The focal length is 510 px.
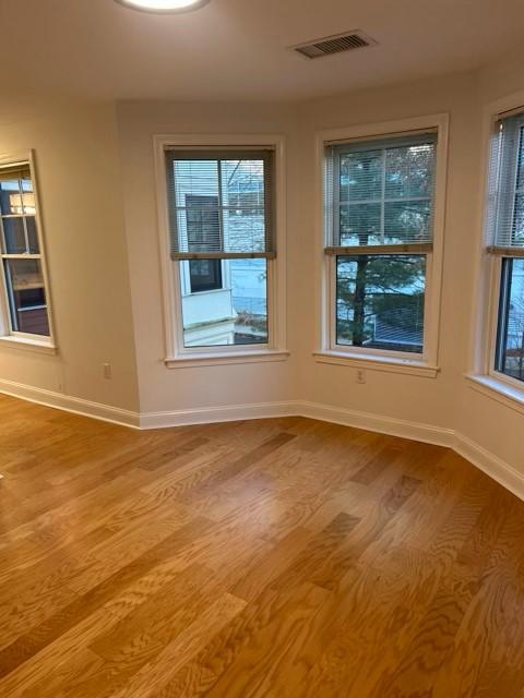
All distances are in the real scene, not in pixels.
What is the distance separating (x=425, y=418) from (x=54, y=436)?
2.76 meters

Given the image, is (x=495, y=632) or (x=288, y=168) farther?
(x=288, y=168)

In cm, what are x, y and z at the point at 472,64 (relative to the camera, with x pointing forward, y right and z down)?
(290, 120, -162)

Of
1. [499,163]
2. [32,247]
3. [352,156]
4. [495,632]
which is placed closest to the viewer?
[495,632]

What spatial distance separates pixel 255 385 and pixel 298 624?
2.24 meters

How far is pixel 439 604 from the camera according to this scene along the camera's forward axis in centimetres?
205

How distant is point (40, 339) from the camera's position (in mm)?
4621

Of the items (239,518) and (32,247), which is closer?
(239,518)

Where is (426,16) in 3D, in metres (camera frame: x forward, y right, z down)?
(2.23, 0.72, -1.46)

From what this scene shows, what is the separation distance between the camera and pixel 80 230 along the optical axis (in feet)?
12.8

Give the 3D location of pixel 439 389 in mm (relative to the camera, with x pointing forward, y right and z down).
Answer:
(3486, 1218, 281)

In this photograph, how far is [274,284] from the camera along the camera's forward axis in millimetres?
3945

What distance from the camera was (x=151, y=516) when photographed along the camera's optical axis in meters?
2.73

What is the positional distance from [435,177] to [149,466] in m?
2.64

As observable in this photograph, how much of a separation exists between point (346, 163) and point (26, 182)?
266cm

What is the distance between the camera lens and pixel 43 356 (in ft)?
14.8

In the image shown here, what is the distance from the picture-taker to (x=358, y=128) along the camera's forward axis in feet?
11.3

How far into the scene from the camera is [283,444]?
3.61 metres

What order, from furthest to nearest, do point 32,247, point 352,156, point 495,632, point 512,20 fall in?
point 32,247 > point 352,156 > point 512,20 > point 495,632

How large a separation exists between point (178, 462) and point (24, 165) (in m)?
2.76

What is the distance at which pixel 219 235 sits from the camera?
150 inches

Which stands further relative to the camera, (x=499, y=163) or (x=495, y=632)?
(x=499, y=163)

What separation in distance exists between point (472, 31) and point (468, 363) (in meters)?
1.85
